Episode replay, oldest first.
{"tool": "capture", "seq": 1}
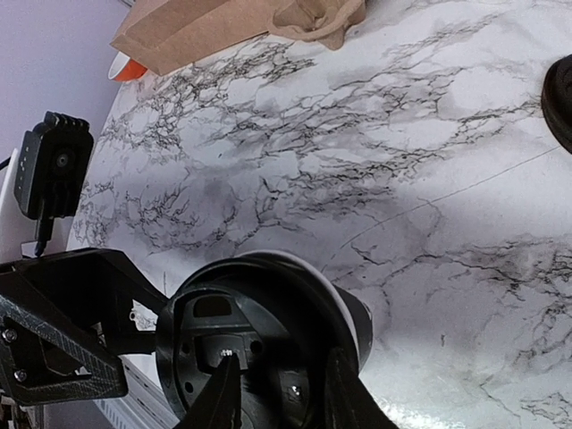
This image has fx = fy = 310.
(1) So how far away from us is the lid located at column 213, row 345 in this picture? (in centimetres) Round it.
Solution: 11
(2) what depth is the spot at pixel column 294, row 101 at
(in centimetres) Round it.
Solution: 30
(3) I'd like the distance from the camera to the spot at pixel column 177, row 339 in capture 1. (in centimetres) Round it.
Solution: 11
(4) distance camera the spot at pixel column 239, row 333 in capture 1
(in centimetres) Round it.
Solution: 10
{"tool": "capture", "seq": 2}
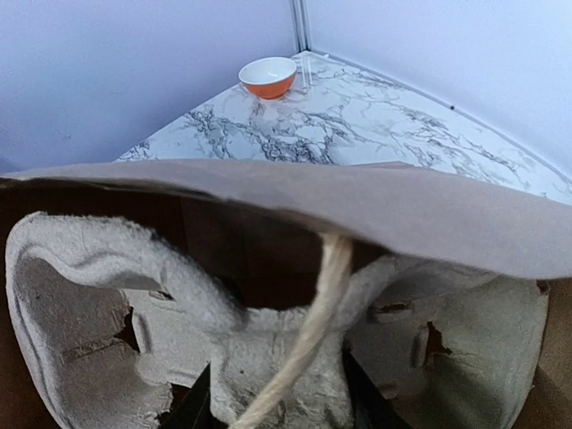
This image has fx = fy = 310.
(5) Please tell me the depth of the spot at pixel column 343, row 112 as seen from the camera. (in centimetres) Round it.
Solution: 54
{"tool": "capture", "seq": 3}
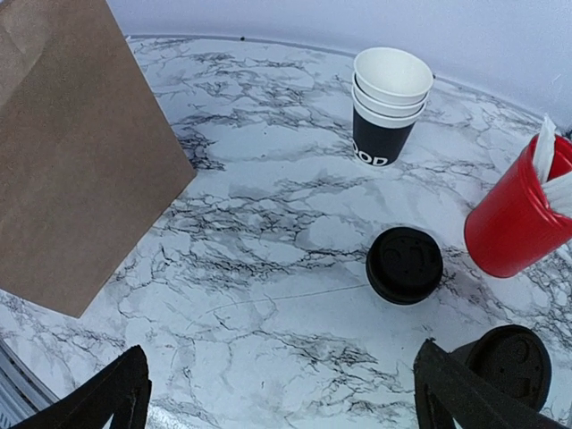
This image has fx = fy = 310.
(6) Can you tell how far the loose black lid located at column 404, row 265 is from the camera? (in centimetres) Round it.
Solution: 30
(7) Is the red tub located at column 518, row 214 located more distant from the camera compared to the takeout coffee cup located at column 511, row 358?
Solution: yes
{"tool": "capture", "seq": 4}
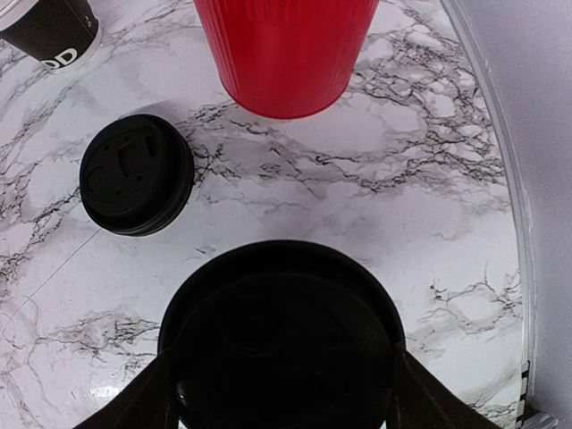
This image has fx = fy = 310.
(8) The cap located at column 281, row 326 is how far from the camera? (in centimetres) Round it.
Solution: 9
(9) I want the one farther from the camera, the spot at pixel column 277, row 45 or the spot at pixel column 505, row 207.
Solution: spot at pixel column 505, row 207
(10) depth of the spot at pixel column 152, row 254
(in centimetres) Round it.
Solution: 21
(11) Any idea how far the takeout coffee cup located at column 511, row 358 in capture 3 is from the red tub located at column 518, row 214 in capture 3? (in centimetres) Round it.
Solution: 14
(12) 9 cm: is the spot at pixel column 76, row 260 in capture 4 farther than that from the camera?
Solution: yes
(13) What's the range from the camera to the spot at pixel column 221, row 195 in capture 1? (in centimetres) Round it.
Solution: 32
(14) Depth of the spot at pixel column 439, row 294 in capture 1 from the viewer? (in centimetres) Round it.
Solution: 18
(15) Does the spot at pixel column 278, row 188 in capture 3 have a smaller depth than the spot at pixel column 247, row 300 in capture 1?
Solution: no
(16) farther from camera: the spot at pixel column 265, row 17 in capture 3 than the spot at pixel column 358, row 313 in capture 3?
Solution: yes
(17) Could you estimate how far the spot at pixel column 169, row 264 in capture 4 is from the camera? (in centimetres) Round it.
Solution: 21
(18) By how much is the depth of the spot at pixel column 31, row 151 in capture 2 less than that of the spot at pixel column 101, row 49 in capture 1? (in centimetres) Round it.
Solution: 15
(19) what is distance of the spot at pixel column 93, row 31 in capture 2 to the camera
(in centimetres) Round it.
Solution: 43
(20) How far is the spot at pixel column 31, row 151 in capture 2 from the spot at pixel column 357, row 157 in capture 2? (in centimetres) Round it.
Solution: 61
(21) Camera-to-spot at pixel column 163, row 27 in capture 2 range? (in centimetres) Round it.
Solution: 52
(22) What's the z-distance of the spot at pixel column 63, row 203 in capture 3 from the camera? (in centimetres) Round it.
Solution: 25
